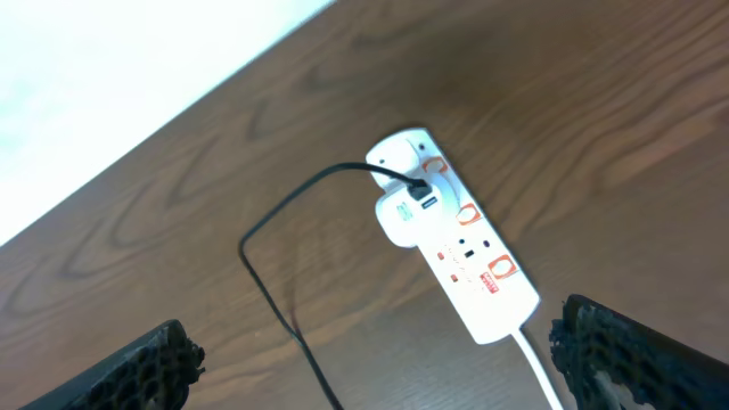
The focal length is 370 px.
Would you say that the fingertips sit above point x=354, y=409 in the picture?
yes
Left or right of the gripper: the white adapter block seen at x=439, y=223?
right
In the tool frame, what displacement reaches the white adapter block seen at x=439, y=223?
right 6.5 cm / down 7.4 cm / forward 20.6 cm
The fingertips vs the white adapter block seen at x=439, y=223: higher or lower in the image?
lower
